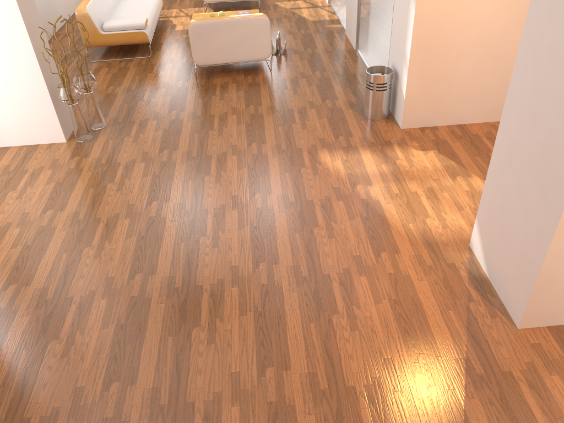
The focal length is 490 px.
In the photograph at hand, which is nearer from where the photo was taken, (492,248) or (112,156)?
(492,248)

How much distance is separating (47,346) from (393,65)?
3709 mm

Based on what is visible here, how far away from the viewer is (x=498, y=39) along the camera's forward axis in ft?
13.5

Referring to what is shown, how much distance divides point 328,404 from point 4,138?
3.92m

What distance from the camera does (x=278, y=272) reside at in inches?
123

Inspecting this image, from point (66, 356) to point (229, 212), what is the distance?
1.47 m

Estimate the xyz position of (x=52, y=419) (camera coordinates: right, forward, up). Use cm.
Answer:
(-112, 238, -101)

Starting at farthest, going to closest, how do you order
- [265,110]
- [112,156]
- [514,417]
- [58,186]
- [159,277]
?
[265,110], [112,156], [58,186], [159,277], [514,417]

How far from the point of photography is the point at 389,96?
4.60 m

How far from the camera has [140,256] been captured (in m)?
3.29

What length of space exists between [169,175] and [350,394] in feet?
7.97

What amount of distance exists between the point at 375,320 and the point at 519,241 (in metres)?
0.88

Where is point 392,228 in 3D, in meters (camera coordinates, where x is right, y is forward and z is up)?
(0.78, 3.41, -0.12)

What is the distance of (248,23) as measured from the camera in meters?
5.40

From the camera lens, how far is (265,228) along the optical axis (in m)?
3.48

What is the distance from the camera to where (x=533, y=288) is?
2491 mm

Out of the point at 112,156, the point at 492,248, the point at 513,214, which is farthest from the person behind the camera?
the point at 112,156

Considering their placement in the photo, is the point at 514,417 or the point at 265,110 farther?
the point at 265,110

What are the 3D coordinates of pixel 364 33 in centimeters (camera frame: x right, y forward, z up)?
(98, 575, 209)

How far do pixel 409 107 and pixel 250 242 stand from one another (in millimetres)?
2083

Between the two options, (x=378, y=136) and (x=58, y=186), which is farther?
(x=378, y=136)

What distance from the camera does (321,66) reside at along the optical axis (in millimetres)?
5876

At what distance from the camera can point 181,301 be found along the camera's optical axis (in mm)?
2958
